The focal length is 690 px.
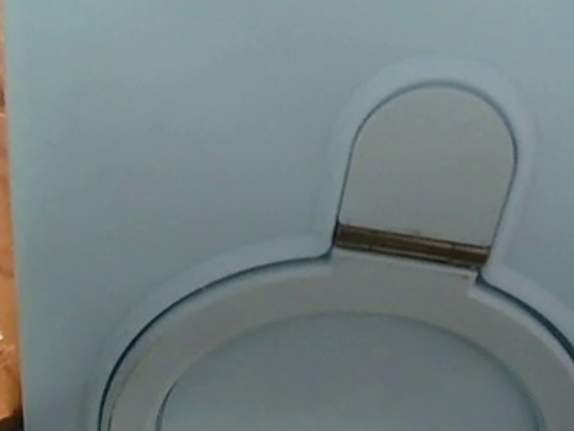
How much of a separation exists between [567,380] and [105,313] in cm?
4.7

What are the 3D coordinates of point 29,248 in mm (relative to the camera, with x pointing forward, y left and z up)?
(66, 24, -3)

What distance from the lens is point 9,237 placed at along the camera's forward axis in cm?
8.1

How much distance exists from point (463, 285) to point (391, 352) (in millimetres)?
11

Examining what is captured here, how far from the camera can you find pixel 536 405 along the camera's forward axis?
0.236 feet

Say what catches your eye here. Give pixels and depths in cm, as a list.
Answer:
- light-blue phone case (322, 59): 5.7 cm

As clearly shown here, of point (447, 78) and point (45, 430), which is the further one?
point (45, 430)

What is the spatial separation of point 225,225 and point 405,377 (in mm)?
26

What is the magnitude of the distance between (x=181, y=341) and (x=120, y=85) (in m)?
0.026

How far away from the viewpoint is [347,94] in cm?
5.8

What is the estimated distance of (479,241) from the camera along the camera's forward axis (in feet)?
0.208

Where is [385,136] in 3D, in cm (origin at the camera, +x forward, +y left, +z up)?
(5.9, -0.9, 0.7)

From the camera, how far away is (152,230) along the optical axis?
0.065m

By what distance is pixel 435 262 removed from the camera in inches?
2.53

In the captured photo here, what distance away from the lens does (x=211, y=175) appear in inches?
2.44

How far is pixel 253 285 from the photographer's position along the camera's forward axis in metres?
0.066
